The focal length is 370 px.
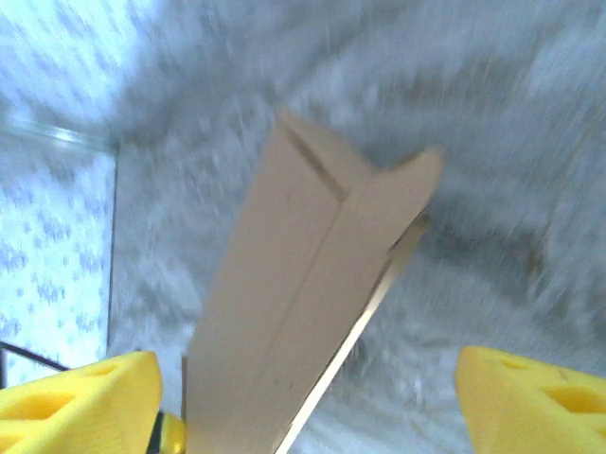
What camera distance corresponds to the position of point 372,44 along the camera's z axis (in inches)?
13.28

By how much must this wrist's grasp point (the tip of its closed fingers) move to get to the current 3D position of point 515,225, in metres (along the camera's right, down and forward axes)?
(0.136, -0.037, 0.145)

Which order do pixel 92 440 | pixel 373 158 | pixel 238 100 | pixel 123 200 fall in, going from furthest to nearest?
1. pixel 123 200
2. pixel 238 100
3. pixel 373 158
4. pixel 92 440

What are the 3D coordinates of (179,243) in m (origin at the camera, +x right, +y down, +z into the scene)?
(-0.184, 0.024, 0.545)

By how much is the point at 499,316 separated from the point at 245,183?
30.9 centimetres

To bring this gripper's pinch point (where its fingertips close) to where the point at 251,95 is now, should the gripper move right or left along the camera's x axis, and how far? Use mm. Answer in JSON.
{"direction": "left", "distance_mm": 67}

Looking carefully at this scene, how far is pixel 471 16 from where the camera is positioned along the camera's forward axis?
0.275 meters

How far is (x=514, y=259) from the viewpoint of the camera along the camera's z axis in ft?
0.774

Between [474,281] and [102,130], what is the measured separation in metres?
0.747

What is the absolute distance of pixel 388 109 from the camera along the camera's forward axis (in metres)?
0.317

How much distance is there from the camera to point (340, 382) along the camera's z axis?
318mm

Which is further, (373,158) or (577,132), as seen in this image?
(373,158)

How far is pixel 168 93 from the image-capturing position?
62.7 centimetres

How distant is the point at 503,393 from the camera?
0.242 ft

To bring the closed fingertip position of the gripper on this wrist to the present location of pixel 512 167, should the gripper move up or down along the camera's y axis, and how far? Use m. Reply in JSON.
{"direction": "up", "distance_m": 0.075}

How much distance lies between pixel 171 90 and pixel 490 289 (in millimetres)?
581

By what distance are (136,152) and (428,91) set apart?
1.936ft

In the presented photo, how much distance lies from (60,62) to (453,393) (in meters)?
0.651

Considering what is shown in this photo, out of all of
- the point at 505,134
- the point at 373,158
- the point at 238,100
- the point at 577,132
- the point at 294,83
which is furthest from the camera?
the point at 238,100

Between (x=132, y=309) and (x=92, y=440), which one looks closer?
(x=92, y=440)

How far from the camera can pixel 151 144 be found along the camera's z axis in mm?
660

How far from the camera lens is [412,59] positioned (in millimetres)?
306

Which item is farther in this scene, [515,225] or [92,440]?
[515,225]

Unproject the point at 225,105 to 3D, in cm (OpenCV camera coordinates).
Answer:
(-10.6, -16.6, 50.0)

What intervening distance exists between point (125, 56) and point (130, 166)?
242 mm

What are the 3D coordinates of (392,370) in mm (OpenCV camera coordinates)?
(69, 111, 286)

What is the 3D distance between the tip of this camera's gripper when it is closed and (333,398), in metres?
0.257
